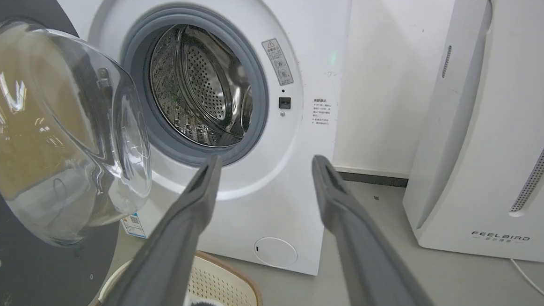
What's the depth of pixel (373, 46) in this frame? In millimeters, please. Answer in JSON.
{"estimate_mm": 769}
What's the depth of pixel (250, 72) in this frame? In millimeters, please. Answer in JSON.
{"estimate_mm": 414}
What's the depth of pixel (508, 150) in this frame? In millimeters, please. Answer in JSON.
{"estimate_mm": 500}
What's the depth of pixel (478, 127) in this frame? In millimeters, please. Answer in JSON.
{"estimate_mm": 497}
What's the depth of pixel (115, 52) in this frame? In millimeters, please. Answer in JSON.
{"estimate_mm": 462}
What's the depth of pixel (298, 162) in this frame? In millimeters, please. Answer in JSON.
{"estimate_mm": 461}
